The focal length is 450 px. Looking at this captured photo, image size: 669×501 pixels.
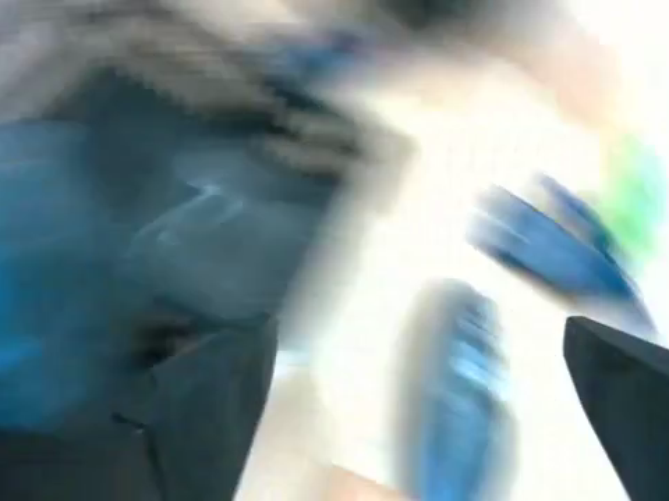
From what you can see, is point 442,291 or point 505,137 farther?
point 505,137

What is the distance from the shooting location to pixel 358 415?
0.713 feet

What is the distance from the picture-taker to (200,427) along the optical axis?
0.073m

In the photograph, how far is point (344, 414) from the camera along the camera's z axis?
216 millimetres

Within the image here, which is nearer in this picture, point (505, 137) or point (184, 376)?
point (184, 376)

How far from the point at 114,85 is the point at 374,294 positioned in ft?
0.522

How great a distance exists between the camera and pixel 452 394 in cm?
23.4

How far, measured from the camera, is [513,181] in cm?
28.3

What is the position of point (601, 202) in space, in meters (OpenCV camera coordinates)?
(0.189, -0.034, 0.302)

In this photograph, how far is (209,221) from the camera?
219 millimetres

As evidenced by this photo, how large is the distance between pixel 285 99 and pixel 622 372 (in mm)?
215

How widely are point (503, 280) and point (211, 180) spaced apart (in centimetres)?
17.2

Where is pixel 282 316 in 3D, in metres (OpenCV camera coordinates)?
(-0.024, 0.032, 0.219)

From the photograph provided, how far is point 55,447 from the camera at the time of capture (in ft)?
0.151

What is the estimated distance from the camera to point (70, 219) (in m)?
0.198

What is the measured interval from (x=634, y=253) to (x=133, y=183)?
0.317 meters

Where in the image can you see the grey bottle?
[463,397]
